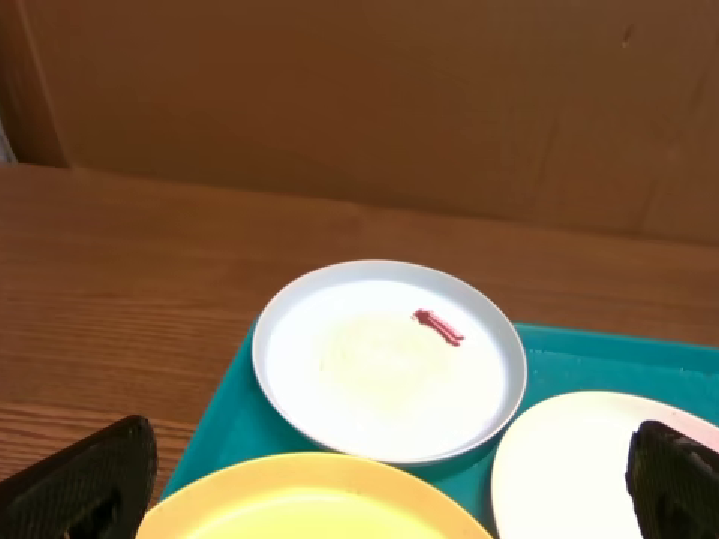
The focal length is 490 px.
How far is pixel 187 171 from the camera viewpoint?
64.3cm

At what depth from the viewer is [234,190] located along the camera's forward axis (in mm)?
626

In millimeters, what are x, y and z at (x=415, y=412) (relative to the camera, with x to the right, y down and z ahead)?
(37, 92, 311)

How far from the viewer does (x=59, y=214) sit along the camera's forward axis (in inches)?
21.10

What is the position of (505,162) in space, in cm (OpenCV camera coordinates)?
(17.3, -12.7, 56.4)

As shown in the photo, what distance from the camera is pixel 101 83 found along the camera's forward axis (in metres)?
0.602

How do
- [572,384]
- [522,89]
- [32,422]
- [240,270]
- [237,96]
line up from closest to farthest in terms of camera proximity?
[32,422] → [572,384] → [240,270] → [522,89] → [237,96]

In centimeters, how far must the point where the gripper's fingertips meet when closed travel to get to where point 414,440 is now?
21.0

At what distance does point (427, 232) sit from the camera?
1.798 feet

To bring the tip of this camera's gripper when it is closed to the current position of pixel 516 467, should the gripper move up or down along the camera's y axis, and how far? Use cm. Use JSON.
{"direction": "down", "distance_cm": 8.0}

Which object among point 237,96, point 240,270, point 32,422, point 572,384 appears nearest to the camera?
point 32,422

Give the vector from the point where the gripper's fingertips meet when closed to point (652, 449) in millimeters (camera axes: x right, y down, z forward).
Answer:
(47, -1, -11)

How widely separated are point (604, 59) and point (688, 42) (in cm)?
8.2

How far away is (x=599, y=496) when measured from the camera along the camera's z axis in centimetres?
26.3

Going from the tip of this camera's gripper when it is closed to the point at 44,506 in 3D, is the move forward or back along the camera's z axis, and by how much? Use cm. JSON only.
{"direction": "back", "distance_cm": 2.6}

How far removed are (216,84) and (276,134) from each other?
0.282 feet

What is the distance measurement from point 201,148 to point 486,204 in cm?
36.2

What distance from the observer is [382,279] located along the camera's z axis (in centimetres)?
40.6

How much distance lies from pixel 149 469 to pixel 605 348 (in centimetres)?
36.5

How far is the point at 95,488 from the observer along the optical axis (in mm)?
80

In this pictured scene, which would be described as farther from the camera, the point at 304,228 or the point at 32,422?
the point at 304,228

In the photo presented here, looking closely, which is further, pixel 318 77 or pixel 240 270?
pixel 318 77

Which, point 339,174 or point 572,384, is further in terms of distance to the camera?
point 339,174

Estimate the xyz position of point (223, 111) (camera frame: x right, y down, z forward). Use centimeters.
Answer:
(-16.0, -18.8, 59.1)

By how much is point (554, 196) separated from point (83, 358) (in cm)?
51.0

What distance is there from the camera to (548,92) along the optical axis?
1.690 feet

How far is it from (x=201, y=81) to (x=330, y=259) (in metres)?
0.276
